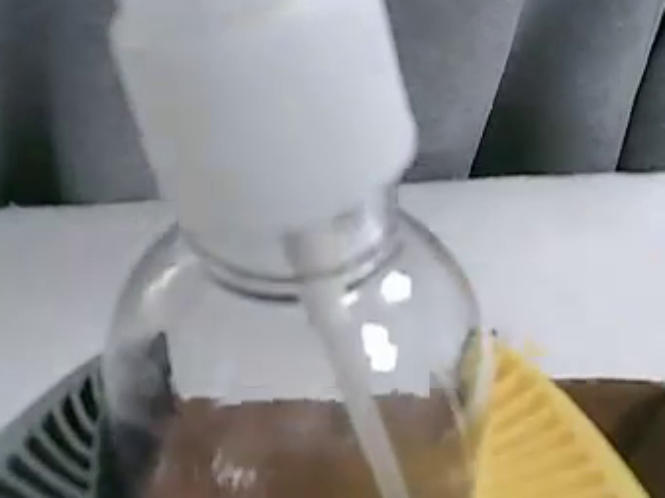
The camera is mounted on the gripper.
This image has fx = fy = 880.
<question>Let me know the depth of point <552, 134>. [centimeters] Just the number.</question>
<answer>43.1</answer>
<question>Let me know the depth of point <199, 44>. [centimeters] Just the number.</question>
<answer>7.5</answer>
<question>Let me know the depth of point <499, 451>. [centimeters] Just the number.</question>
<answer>10.2</answer>
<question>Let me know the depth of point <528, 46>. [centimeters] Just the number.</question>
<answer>40.1</answer>
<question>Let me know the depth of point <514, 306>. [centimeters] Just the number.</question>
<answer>35.6</answer>
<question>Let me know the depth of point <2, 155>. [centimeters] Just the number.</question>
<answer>37.0</answer>
